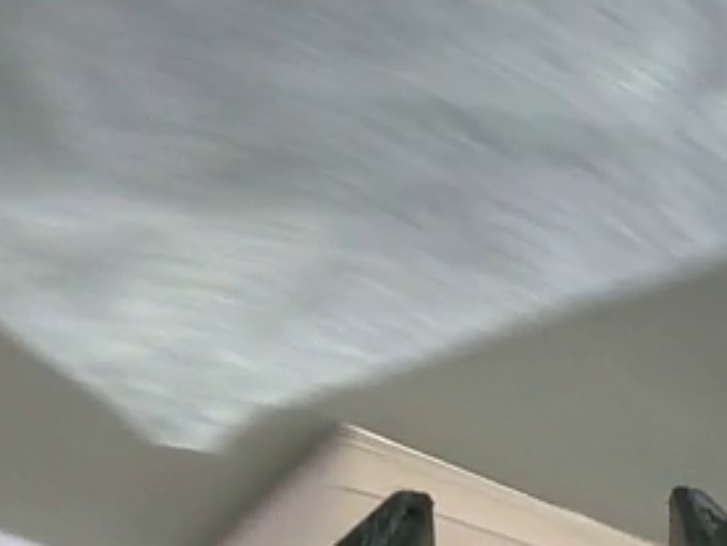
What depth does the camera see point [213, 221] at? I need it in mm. Around 202 mm.
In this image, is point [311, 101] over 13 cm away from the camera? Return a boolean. True
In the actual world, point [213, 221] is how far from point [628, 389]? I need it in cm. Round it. Around 9 cm.
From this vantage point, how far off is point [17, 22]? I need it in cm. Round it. Around 18 cm.
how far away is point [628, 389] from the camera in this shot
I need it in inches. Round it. Around 9 in.
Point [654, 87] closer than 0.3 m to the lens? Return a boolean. True
